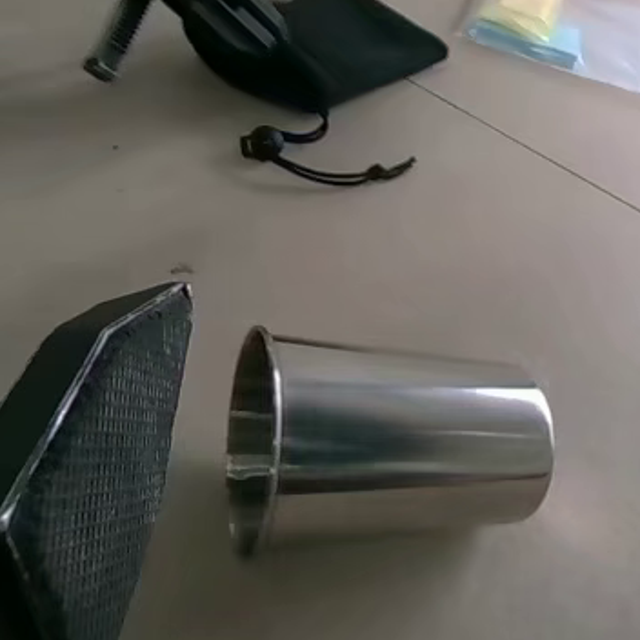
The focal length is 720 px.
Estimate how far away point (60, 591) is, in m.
0.06
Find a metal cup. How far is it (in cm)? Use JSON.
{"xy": [351, 440], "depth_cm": 17.3}
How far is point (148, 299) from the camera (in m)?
0.09
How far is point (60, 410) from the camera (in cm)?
6.5
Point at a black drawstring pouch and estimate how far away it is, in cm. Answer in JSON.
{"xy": [311, 51], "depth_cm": 37.4}
